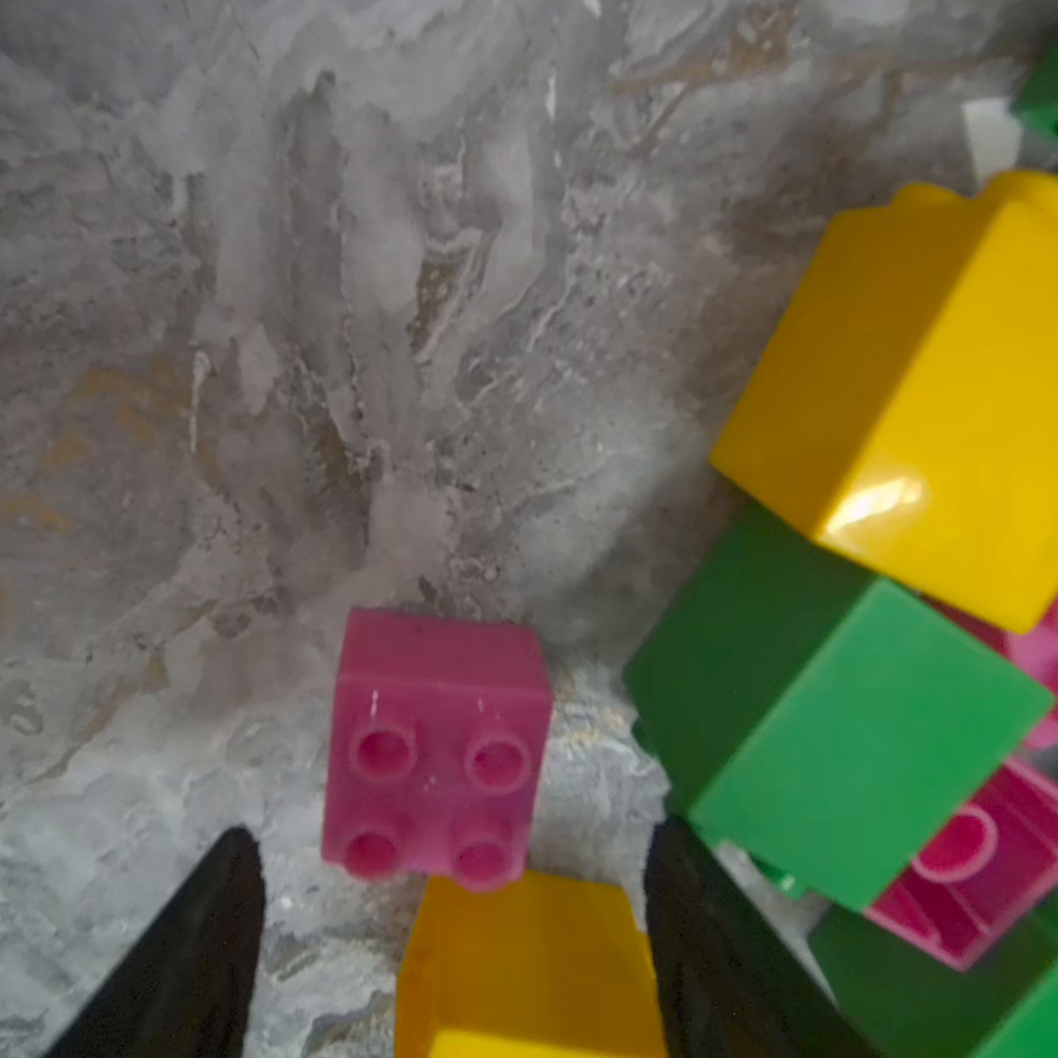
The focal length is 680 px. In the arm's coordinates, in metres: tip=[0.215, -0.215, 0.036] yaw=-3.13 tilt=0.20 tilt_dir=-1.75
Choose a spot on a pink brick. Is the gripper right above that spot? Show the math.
Pink brick: pixel (437, 742)
Spot straight below the gripper: (441, 818)
Offset right in the picture ~ -0.001 m
Offset up in the picture ~ 0.012 m
Picture right, in the arm's axes = (cos(yaw), sin(yaw)) = (cos(-3.13), sin(-3.13)) = (-1.000, -0.012)
Picture up, in the arm's axes = (-sin(yaw), cos(yaw)) = (0.012, -1.000)
Move = offset right * picture right + offset up * picture up = -0.001 * (-1.000, -0.012) + 0.012 * (0.012, -1.000) = (0.001, -0.012) m
Target = tip + move = (0.215, -0.215) + (0.001, -0.012) = (0.216, -0.227) m
Length of the move = sqrt(0.001**2 + (-0.012)**2) = 0.012 m
Lined up (within 0.02 m)? 0.012 < 0.02, so yes
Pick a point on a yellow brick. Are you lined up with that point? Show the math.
Yellow brick: pixel (526, 963)
Spot straight below the gripper: (441, 818)
Offset right in the picture ~ 0.014 m
Offset up in the picture ~ -0.030 m
Picture right, in the arm's axes = (cos(yaw), sin(yaw)) = (cos(-3.13), sin(-3.13)) = (-1.000, -0.012)
Picture up, in the arm's axes = (-sin(yaw), cos(yaw)) = (0.012, -1.000)
Move = offset right * picture right + offset up * picture up = 0.014 * (-1.000, -0.012) + (-0.030) * (0.012, -1.000) = (-0.014, 0.030) m
Target = tip + move = (0.215, -0.215) + (-0.014, 0.030) = (0.201, -0.185) m
Length of the move = sqrt((-0.014)**2 + 0.030**2) = 0.033 m
Lined up (within 0.02 m)? 0.033 >= 0.02, so no
